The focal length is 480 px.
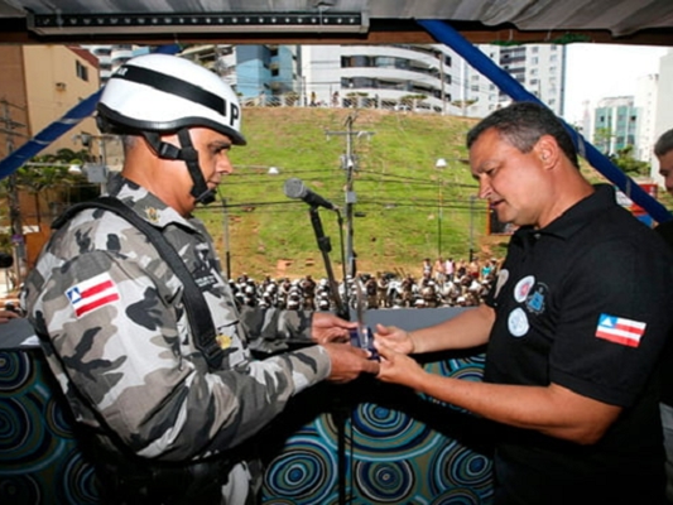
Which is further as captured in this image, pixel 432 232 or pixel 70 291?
pixel 432 232

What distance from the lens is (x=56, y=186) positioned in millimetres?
26789

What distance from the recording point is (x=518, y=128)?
5.13 ft

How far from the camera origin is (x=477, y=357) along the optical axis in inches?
90.7

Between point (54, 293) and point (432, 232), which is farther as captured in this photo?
point (432, 232)

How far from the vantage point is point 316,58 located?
199ft

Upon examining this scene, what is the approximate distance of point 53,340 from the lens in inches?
45.2

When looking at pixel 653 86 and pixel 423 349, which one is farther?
pixel 653 86

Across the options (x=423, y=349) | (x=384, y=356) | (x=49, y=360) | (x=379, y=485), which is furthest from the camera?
(x=379, y=485)

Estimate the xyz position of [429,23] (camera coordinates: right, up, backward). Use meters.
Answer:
(0.52, 1.28, -2.72)

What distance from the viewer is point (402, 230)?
1307 inches

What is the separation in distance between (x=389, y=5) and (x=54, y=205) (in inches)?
1132

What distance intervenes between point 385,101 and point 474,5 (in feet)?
199

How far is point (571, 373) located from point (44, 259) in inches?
59.0

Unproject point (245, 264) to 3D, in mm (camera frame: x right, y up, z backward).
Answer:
(-5686, -749, -29756)

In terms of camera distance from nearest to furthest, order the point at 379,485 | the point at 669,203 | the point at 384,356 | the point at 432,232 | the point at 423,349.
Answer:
the point at 384,356
the point at 423,349
the point at 379,485
the point at 669,203
the point at 432,232

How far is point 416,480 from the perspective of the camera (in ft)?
7.81

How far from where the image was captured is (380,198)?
35.2m

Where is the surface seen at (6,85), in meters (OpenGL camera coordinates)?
(-18.20, 9.24, -25.70)

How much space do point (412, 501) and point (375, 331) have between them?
102cm

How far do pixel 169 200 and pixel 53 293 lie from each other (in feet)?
1.54

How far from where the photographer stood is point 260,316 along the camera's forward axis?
201 cm

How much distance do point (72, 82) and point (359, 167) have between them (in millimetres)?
21017
